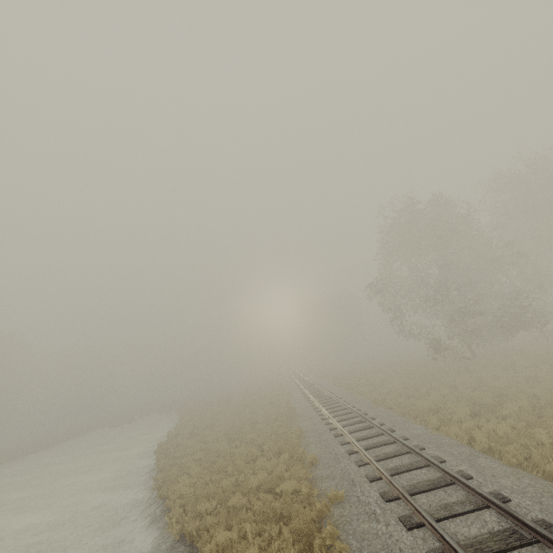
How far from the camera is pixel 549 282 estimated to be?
29266 millimetres

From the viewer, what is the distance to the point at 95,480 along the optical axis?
1862 cm

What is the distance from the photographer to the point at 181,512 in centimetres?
1031

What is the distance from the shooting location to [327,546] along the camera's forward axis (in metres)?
6.74

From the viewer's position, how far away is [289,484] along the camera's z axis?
32.0 ft

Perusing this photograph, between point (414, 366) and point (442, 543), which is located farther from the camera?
point (414, 366)

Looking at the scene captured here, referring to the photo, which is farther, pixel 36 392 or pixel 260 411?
pixel 36 392

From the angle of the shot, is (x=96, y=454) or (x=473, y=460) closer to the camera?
(x=473, y=460)

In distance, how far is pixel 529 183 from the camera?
27297 millimetres

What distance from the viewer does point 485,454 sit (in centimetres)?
898

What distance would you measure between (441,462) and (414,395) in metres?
11.6

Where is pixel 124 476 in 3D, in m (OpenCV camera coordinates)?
(-9.67, 12.75, 17.62)

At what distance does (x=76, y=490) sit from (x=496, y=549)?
74.6 ft

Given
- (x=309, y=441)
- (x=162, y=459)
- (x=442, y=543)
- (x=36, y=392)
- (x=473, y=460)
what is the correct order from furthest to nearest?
(x=36, y=392) → (x=162, y=459) → (x=309, y=441) → (x=473, y=460) → (x=442, y=543)

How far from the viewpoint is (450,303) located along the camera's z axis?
23.9 m

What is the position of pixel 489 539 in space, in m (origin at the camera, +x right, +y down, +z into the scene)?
(4.10, 5.06, 5.32)

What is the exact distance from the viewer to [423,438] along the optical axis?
11156 millimetres

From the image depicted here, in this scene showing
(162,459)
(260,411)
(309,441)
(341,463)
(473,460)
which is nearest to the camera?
(473,460)
